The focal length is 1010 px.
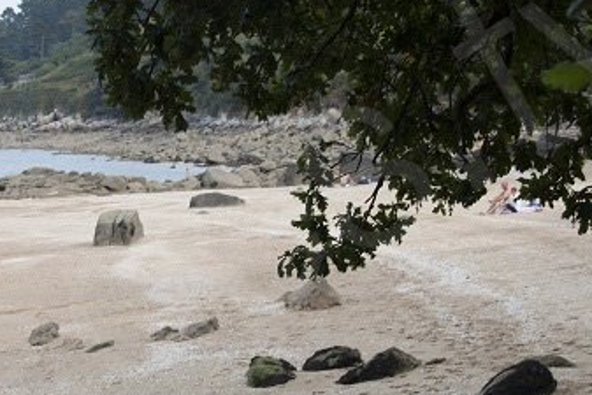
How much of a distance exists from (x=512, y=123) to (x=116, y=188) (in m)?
37.9

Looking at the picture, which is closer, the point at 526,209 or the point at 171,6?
the point at 171,6

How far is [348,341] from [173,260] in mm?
8931

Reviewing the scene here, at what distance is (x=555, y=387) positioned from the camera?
28.5 feet

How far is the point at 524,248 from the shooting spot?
60.3ft

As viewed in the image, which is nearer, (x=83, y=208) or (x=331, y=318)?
(x=331, y=318)

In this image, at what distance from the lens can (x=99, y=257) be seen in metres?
21.8

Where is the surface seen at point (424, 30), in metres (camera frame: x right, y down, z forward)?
(0.68, -0.89, 5.53)

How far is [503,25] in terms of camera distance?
4.76 metres

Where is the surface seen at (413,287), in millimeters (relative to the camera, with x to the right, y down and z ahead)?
(1806, 1385, 15794)

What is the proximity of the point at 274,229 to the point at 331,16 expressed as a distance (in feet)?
63.3

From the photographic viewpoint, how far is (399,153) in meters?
5.95

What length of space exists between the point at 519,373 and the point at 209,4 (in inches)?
200

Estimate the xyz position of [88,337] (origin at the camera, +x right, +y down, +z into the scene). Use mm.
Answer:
(-2953, 2003, 14201)

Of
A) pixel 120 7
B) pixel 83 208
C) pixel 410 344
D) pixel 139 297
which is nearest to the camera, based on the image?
pixel 120 7

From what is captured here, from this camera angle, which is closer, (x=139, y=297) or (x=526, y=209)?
(x=139, y=297)

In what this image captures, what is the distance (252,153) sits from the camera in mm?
64703

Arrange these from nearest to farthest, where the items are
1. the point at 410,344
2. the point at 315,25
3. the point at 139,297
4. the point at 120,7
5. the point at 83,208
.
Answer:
the point at 120,7
the point at 315,25
the point at 410,344
the point at 139,297
the point at 83,208

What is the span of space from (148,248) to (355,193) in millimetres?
11448

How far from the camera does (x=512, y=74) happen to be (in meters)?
5.67

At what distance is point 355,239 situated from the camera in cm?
622

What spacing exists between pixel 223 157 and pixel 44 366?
54.5 metres

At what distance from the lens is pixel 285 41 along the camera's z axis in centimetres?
567
